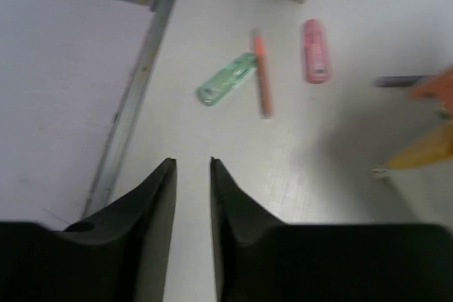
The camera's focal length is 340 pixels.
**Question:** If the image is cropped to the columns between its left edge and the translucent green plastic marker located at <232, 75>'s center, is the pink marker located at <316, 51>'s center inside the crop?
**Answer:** no

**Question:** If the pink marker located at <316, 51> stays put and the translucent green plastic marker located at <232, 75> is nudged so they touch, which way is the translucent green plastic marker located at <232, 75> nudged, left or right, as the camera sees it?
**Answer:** right

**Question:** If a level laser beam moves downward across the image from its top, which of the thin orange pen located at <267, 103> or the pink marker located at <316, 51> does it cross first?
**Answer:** the pink marker

